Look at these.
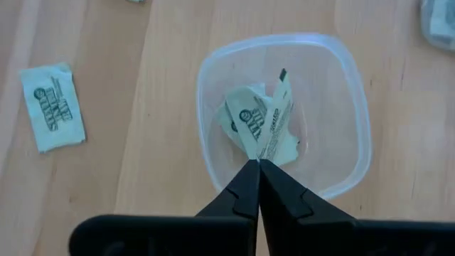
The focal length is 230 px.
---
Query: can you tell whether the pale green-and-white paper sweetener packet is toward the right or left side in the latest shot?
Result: left
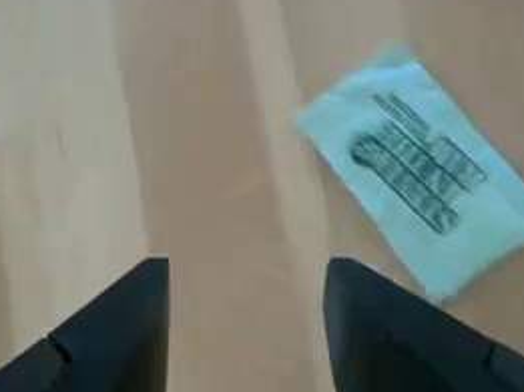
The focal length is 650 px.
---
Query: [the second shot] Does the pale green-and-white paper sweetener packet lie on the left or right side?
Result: right
